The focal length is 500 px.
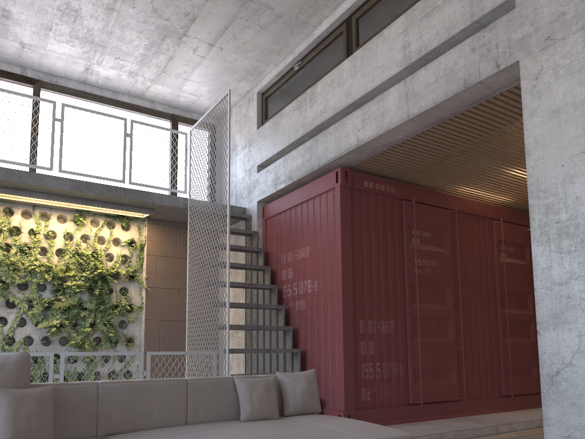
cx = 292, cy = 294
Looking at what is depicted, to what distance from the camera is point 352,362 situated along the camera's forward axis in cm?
583

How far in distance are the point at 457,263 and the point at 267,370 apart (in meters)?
3.07

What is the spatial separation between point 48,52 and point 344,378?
5.97 meters

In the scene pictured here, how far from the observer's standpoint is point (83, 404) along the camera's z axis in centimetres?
325

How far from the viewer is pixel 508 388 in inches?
289

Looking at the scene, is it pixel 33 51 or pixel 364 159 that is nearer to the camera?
pixel 364 159

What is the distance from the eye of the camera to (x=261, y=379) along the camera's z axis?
391cm

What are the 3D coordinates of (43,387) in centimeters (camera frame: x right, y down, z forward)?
(-156, 58, 314)

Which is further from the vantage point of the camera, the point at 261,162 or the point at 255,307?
the point at 261,162

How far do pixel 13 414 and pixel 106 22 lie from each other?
5.44 metres

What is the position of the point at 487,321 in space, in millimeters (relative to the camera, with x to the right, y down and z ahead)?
(2840, 386, 7293)

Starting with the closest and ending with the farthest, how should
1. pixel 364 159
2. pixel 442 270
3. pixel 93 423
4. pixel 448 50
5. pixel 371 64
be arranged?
pixel 93 423, pixel 448 50, pixel 371 64, pixel 364 159, pixel 442 270

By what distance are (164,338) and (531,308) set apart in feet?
18.8

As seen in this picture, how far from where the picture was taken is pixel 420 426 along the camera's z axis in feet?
19.4

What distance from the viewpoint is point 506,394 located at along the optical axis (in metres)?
7.29

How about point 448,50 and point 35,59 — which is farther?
point 35,59

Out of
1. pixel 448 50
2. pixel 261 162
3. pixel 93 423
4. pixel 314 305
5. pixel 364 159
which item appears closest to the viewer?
pixel 93 423

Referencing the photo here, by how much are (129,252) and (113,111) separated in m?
2.30

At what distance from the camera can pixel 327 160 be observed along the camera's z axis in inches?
239

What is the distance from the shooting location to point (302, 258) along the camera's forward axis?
6.65m

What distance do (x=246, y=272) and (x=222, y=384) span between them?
13.4 ft

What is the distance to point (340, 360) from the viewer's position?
229 inches

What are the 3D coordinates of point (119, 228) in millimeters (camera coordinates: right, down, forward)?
(-2683, -1022, 7751)
